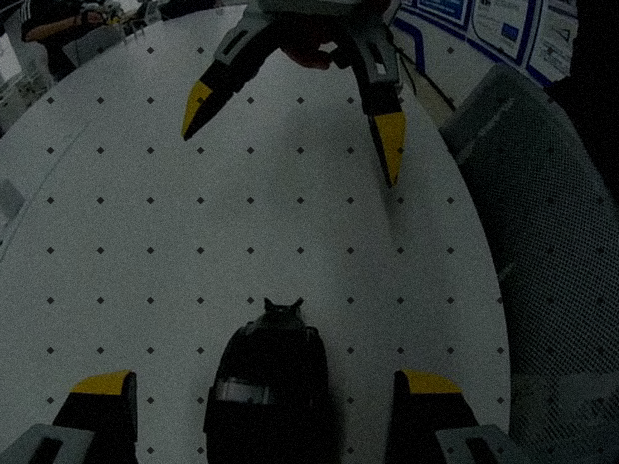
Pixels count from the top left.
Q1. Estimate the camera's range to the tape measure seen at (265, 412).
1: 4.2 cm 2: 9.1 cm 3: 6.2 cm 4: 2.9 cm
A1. 3

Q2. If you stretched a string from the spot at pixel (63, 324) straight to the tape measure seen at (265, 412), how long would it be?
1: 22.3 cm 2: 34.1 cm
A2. 1

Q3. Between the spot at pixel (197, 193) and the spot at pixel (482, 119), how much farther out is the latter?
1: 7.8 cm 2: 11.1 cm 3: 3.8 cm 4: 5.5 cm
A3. 3

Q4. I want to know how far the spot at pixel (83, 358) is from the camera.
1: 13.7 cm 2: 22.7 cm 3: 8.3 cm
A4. 1

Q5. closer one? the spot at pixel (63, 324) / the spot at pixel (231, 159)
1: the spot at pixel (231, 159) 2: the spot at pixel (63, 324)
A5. 2

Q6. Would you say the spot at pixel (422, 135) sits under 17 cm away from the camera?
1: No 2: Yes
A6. 1

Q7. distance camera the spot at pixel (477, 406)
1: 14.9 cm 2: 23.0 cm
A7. 1

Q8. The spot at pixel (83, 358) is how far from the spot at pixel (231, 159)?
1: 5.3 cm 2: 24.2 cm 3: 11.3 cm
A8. 2

